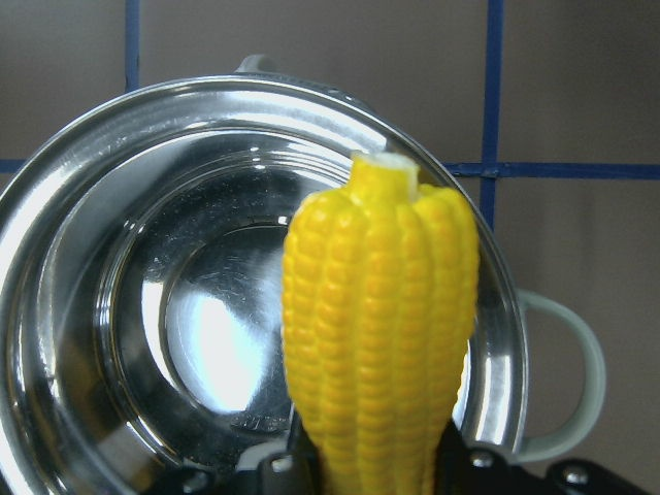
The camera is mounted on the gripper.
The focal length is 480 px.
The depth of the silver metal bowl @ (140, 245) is 25.3 cm.
